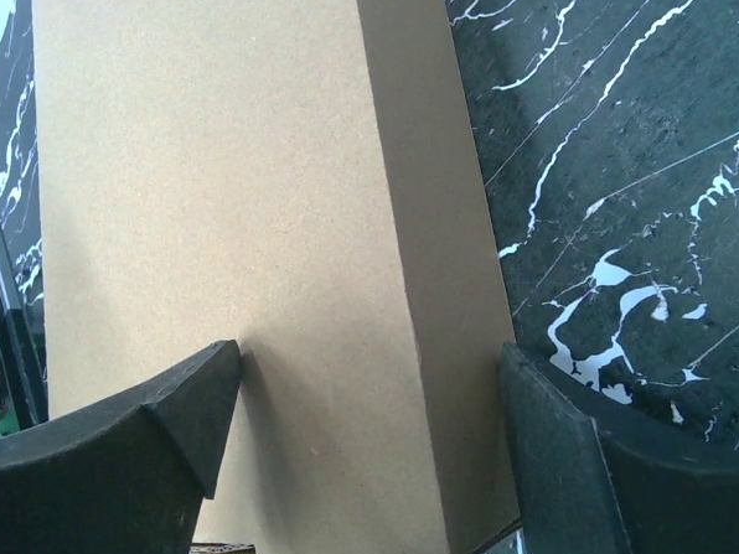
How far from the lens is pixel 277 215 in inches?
5.76

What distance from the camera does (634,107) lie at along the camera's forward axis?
14.7cm

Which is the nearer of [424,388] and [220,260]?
[424,388]

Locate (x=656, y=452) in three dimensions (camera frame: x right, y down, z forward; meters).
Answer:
(0.037, 0.023, 0.067)

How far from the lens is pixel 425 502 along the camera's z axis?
0.115m

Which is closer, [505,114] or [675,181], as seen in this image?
[675,181]

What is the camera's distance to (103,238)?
0.669 ft

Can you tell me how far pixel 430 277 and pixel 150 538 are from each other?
78 mm

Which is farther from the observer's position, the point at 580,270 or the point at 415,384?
the point at 580,270

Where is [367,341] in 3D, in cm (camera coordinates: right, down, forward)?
(0.0, 1.5, 12.6)

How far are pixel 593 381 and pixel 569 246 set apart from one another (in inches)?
1.56

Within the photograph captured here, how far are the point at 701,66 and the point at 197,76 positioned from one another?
145 millimetres

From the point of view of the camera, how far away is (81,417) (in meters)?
0.093

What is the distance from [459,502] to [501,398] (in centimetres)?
3.2

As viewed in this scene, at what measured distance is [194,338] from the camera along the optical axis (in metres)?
0.167

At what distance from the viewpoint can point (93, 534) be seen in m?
0.076

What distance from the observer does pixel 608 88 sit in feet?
0.500

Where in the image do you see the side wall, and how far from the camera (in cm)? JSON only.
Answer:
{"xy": [451, 298], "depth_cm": 13.3}
